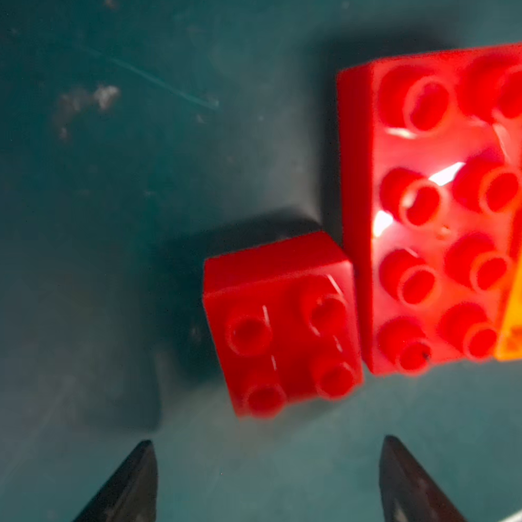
Prompt: Splitting the picture with one vertical line so the small red brick located at (282,324) and the long red brick located at (442,203) land on different sides, which side gets the small red brick located at (282,324): left or right?
Options: left | right
Response: left

Prompt: Cropping away the upper part of the picture bit by bit, which of the long red brick located at (442,203) or the small red brick located at (282,324) is the last to remain?
Options: the small red brick | the long red brick
Response: the small red brick

Prompt: If the robot grabbed the small red brick located at (282,324) when it meant to grab the long red brick located at (442,203), did it err to the right or left?
Options: right | left
Response: left

Prompt: In top-left-origin pixel coordinates, is the y of the long red brick located at (442,203) minus the y of the small red brick located at (282,324) negative or positive?
Options: negative | positive
Response: negative

